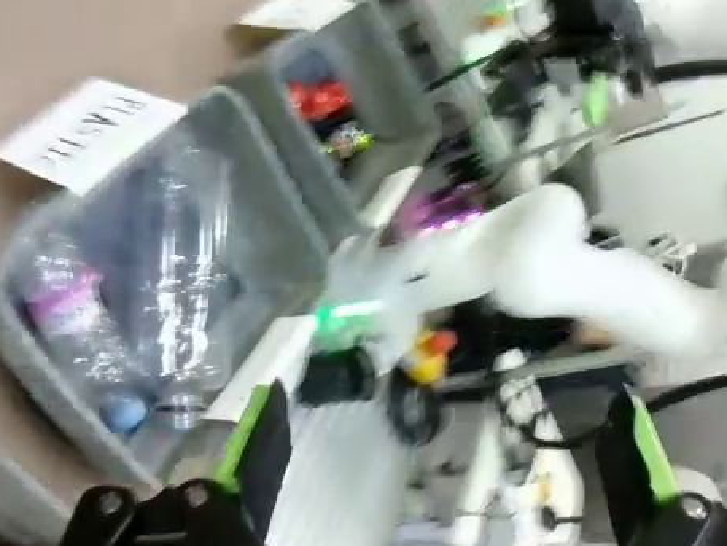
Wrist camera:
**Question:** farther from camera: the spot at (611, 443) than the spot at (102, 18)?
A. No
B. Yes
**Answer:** A.

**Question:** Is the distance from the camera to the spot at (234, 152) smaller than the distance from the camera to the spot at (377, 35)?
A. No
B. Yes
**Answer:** B.

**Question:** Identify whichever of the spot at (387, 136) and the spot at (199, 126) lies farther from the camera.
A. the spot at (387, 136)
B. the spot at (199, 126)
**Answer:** A.

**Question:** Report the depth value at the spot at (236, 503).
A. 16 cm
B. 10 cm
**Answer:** B.

